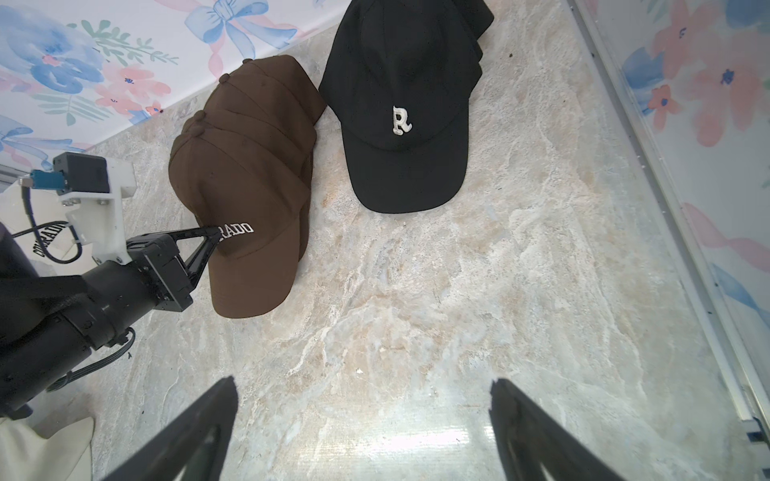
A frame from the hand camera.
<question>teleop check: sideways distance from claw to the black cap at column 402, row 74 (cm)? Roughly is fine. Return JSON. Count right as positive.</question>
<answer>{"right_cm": 4}</answer>
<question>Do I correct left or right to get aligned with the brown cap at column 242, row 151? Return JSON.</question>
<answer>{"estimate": "left"}</answer>
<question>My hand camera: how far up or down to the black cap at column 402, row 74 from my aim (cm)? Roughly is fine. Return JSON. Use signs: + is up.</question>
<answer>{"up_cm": 11}</answer>
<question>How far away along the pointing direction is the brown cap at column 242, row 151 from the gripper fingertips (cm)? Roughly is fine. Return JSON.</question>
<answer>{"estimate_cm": 28}</answer>
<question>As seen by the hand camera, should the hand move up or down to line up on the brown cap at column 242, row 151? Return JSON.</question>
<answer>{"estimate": "up"}</answer>
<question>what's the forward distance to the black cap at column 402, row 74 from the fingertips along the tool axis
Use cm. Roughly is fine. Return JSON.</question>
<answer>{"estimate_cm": 28}</answer>
